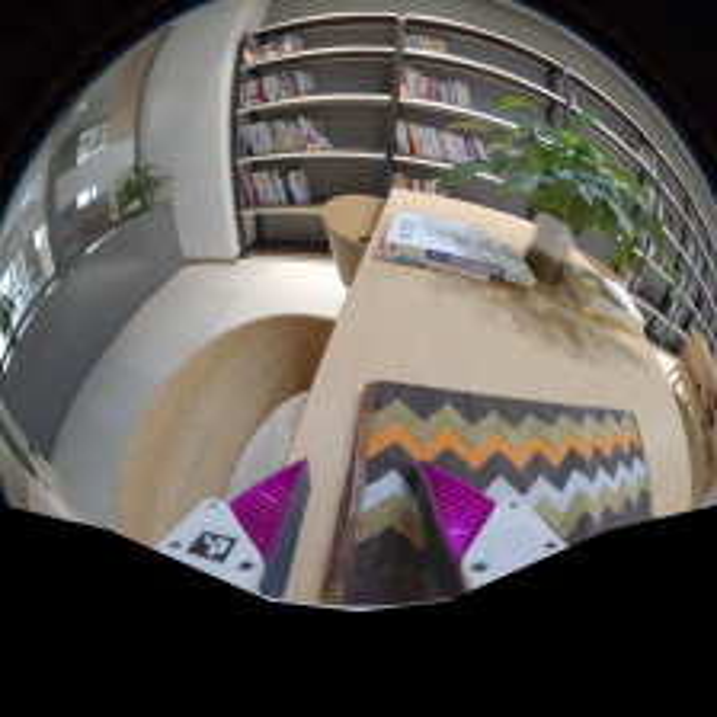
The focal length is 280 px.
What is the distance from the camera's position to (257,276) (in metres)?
1.824

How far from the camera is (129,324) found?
144.3 cm

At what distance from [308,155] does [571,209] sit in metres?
1.650

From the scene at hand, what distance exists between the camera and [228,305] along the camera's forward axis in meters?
1.581

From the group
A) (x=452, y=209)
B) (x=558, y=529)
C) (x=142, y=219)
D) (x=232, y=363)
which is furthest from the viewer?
(x=142, y=219)

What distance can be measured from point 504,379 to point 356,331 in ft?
0.560

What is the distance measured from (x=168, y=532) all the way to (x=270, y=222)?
235.2 cm

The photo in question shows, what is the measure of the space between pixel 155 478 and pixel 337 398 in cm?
22.1

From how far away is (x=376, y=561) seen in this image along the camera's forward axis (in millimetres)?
138

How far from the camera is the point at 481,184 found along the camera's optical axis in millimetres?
1493

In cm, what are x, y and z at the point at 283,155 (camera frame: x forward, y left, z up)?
(138.7, 48.3, 128.9)

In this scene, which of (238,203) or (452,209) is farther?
(238,203)

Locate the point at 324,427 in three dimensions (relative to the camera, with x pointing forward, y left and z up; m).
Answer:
(0.227, 0.029, -0.058)

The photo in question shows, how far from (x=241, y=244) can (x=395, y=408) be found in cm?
216.5

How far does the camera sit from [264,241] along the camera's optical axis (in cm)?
214.3

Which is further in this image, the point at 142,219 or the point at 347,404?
the point at 142,219

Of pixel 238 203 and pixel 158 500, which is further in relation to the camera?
pixel 238 203

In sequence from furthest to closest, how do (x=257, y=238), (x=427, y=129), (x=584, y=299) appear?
(x=257, y=238), (x=427, y=129), (x=584, y=299)

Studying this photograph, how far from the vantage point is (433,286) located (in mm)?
387

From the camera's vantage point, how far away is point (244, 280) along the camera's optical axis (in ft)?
5.860

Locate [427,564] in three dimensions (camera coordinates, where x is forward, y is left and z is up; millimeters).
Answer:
(136, -43, -131)

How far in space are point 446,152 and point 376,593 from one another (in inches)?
76.40

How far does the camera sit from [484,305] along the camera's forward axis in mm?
364
